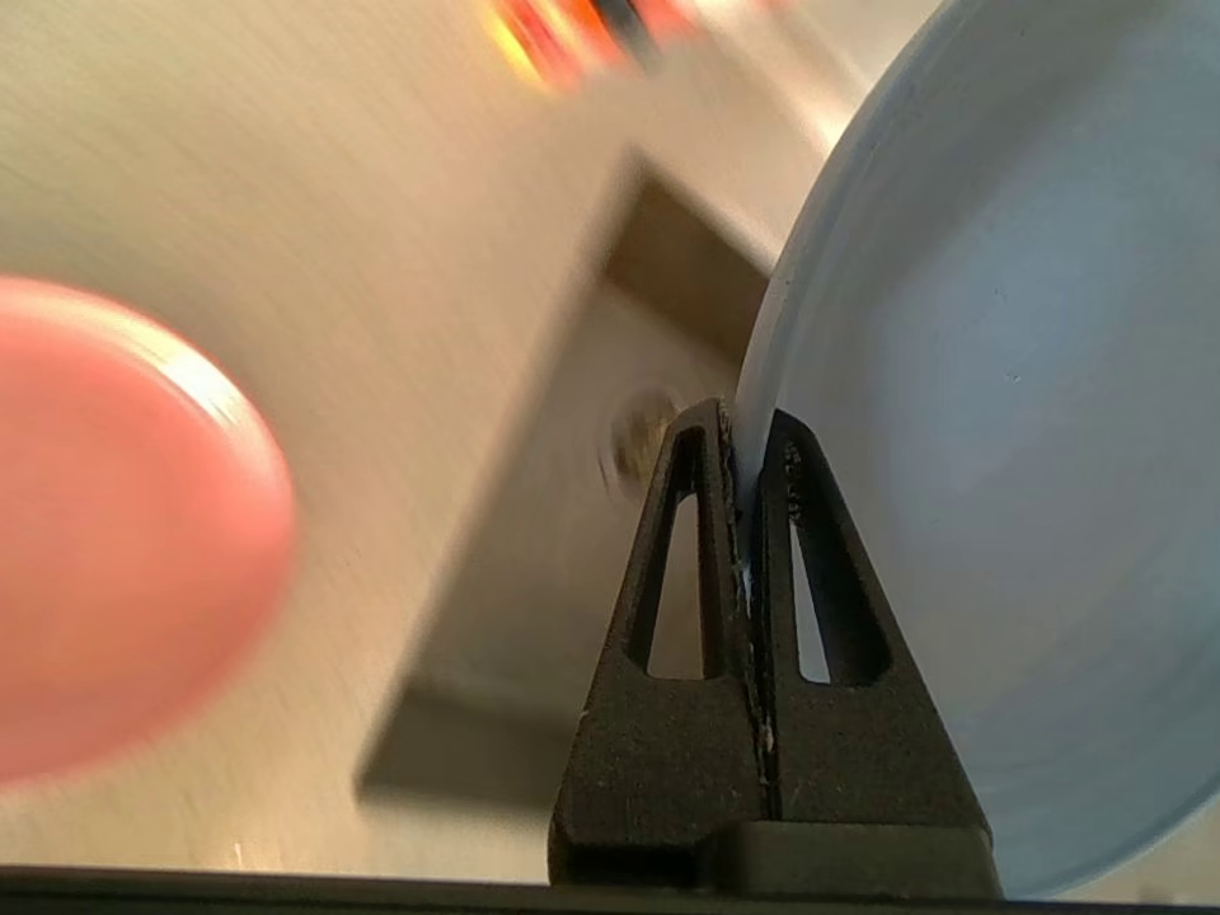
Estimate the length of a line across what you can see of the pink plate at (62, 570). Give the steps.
Physical size ≈ 20.0 cm
Edge pixels: (62, 287), (62, 768)
Apparent size = 768 - 287 = 481 px
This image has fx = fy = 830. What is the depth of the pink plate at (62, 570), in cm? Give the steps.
Depth = focal length × physical size / apparent size = 830 × 20.0 / 481 = 34.5 cm
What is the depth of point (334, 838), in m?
0.442
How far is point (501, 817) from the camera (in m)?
0.502
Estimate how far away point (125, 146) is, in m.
0.350
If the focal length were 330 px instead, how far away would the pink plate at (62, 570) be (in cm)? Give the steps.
Depth = focal length × physical size / apparent size = 330 × 20.0 / 481 = 13.7 cm
